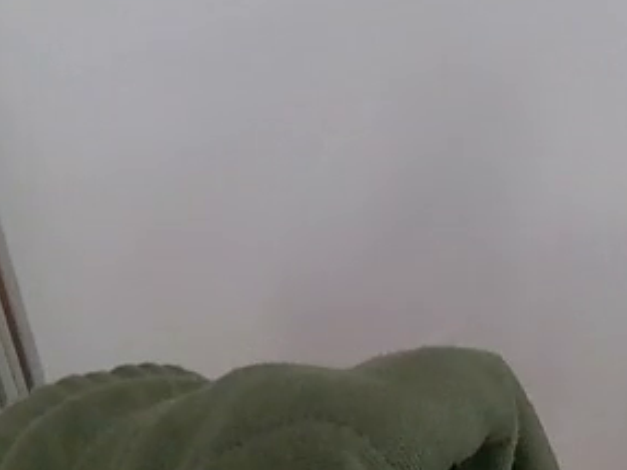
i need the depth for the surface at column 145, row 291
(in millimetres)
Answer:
550 mm.
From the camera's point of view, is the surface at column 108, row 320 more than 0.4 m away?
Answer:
Yes.
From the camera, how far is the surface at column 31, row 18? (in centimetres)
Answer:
46.6 cm.
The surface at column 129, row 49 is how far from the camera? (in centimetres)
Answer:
46.0 cm.
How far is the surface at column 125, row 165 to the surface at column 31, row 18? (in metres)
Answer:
0.088 m.
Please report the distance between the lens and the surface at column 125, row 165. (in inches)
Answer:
19.6 in.
